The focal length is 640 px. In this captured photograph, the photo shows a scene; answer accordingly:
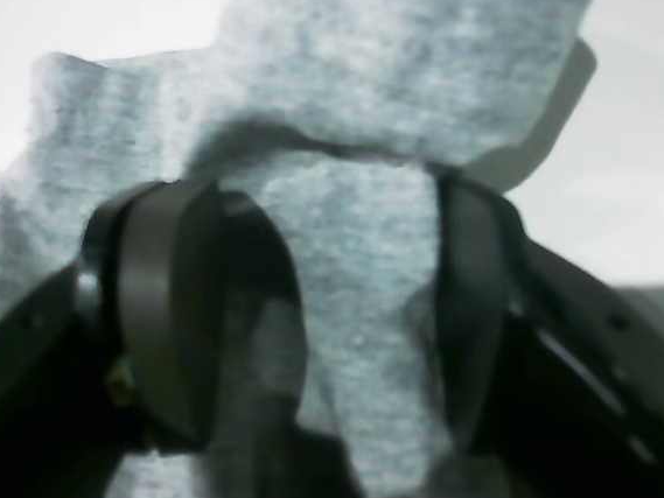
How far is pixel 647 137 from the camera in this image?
0.376ft

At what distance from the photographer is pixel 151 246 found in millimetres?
82

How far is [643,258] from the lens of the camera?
0.11 metres

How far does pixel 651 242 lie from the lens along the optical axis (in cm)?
11.4

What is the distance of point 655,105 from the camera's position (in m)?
0.11

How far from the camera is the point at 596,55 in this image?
0.389 feet

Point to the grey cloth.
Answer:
(384, 56)

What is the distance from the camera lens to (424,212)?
9.6cm
